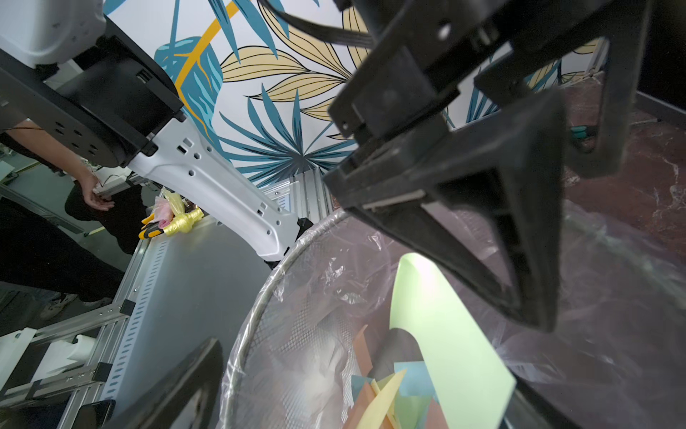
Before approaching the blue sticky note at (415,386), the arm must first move 8.3 centimetres right and 18.4 centimetres down.
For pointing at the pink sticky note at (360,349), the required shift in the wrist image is down.
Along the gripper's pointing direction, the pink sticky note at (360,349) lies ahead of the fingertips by 13.0 centimetres.
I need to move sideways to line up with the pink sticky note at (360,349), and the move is 2.7 centimetres right.
